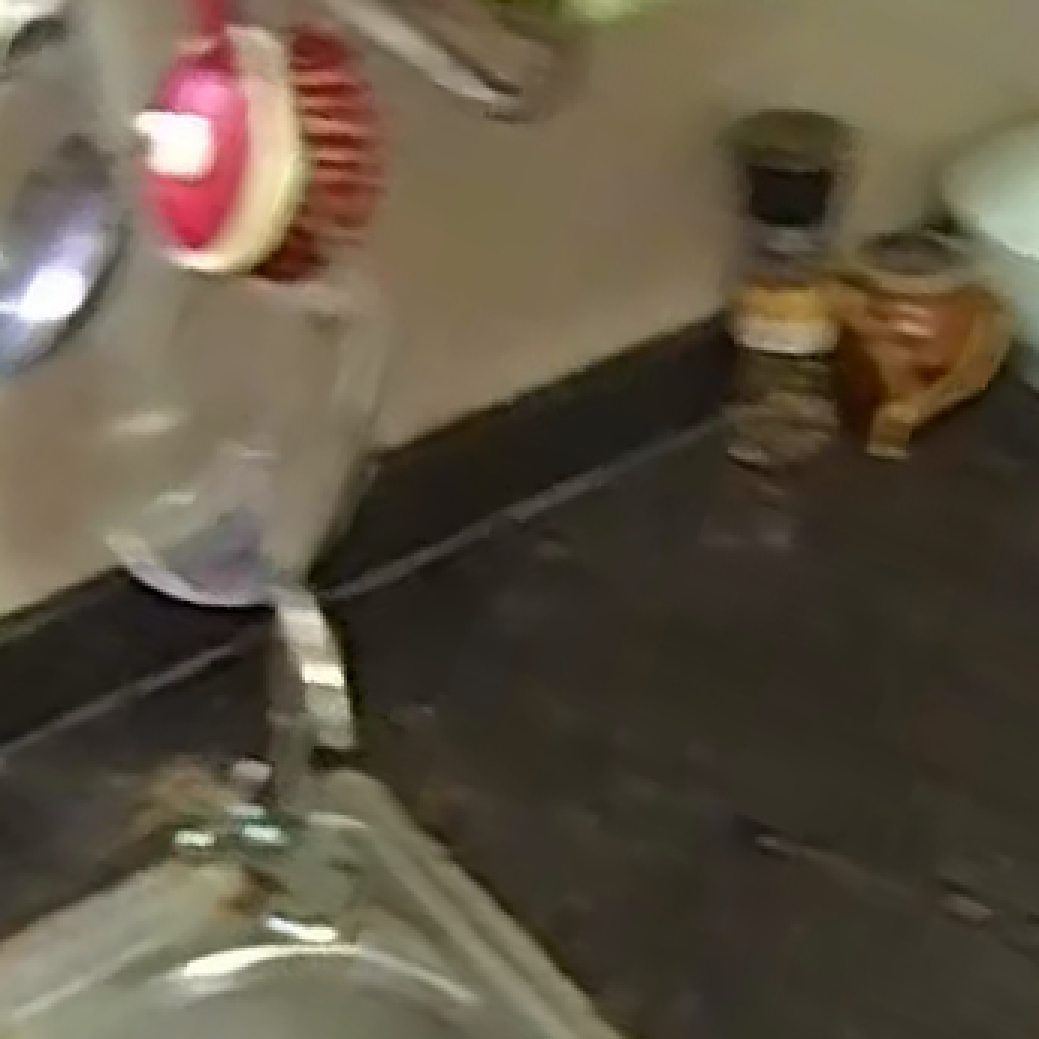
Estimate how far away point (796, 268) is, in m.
1.047
